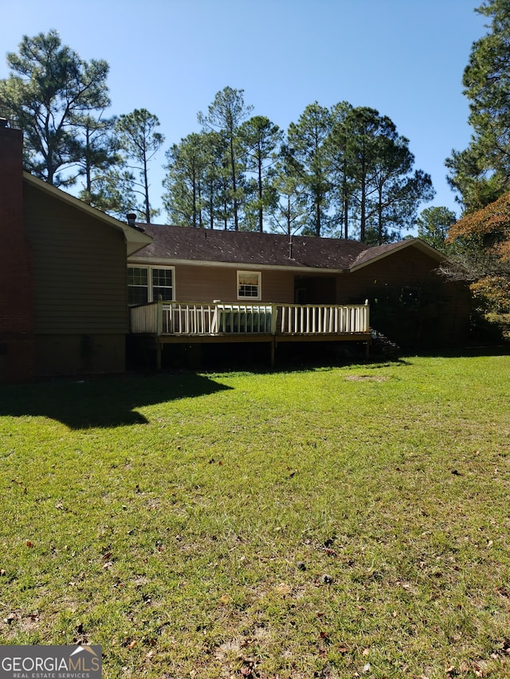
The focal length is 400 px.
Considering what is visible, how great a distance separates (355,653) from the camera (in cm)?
217

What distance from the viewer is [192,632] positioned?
2.31 m

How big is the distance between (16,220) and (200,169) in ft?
88.7

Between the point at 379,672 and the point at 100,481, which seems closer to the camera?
the point at 379,672

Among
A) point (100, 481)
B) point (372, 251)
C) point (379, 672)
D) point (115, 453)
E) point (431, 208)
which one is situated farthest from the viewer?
point (431, 208)

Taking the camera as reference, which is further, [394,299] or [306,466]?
[394,299]

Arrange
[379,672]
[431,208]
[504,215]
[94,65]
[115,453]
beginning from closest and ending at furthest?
1. [379,672]
2. [115,453]
3. [504,215]
4. [94,65]
5. [431,208]

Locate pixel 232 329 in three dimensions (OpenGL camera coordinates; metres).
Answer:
(-0.67, 0.30, -11.80)

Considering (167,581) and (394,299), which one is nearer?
(167,581)

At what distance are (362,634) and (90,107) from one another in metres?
33.3

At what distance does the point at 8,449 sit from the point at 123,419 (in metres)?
1.67

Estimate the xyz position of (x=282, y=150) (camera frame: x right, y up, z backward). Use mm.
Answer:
(2269, 15587, -33250)

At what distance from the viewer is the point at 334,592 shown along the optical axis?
263 centimetres

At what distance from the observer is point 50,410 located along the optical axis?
7.00m

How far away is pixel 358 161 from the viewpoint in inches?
1262

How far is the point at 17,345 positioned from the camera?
9.38 meters

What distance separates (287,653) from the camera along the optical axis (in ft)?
7.14

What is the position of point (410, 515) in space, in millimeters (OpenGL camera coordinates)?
(1371, -1550, -3545)

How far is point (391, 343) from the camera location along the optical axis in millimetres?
14391

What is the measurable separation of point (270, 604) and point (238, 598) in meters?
0.21

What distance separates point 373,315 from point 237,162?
22.4 m

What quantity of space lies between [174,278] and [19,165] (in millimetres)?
6603

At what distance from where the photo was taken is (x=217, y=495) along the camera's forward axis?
3926 mm
